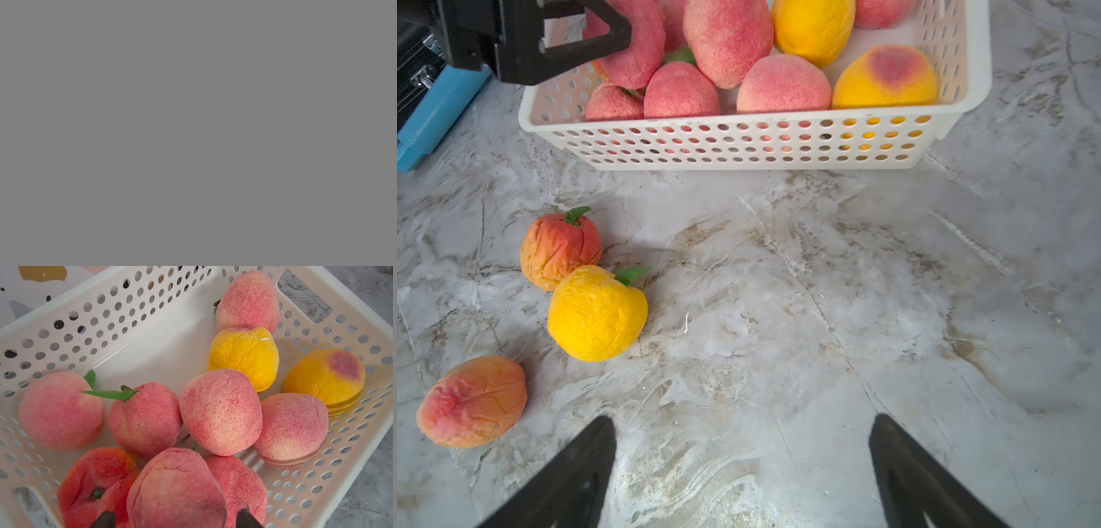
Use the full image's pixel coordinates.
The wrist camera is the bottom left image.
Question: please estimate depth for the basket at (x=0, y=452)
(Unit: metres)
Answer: 0.143 m

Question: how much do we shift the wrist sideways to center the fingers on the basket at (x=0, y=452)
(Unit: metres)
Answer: 0.146 m to the left

